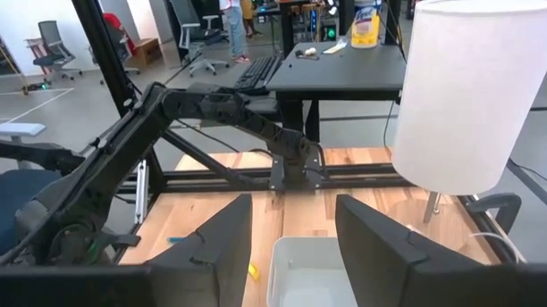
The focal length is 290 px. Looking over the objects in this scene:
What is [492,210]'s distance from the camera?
0.588 metres

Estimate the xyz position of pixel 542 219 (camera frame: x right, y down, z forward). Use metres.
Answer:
(1.525, 0.378, 1.647)

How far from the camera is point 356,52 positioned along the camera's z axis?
3.966 feet

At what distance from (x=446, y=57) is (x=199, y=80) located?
433.6cm

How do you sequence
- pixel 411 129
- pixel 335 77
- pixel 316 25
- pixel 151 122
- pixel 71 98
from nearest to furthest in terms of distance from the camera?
1. pixel 151 122
2. pixel 411 129
3. pixel 335 77
4. pixel 316 25
5. pixel 71 98

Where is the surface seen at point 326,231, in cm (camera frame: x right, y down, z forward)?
(11.1, 16.3, 60.4)

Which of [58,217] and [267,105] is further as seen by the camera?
[267,105]

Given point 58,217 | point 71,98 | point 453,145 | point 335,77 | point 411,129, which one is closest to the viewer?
point 58,217

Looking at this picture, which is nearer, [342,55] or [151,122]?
[151,122]

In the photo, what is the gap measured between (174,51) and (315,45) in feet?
15.795

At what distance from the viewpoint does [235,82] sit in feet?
4.006

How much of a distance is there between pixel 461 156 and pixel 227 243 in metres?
0.417

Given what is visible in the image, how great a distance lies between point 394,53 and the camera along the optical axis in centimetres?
113.3

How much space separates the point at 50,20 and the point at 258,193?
575.9 centimetres

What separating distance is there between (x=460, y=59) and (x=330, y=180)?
0.435 meters

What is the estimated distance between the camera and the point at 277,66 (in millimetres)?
1307

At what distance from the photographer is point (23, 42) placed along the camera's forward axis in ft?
15.361

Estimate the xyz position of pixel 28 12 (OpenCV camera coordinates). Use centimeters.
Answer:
(-388.9, -223.3, 451.8)

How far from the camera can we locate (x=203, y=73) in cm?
465.6

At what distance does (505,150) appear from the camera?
388mm

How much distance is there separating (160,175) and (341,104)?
274.0 cm

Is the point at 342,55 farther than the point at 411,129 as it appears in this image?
Yes

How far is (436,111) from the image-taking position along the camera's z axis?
0.379m
